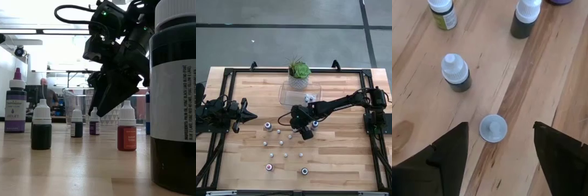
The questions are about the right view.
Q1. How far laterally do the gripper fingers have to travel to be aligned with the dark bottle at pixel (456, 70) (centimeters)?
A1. 2.9 left

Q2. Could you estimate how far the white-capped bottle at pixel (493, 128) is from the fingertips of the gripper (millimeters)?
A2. 12

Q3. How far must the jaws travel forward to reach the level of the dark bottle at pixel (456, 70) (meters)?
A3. 0.013

